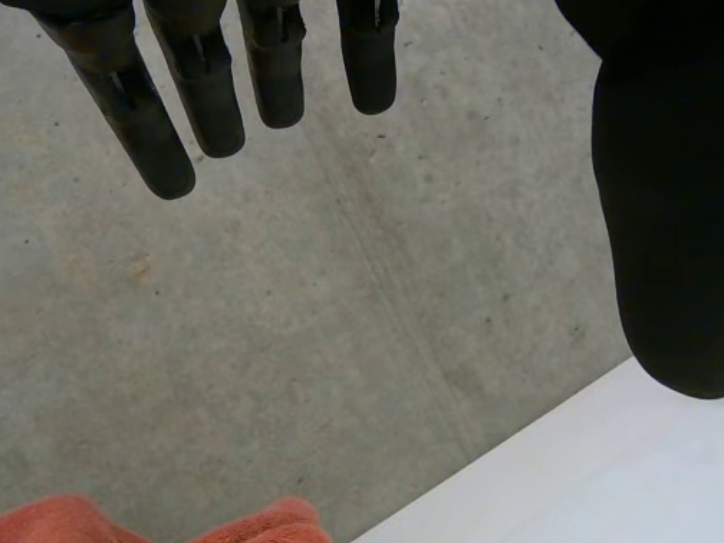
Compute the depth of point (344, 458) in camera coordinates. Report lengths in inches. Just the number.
26.8
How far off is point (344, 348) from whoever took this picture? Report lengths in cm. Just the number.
68.9
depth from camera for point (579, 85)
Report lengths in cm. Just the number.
78.7
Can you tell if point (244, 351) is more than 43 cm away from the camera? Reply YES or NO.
YES
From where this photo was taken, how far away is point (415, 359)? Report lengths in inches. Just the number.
28.0
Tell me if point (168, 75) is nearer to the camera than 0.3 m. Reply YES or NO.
NO
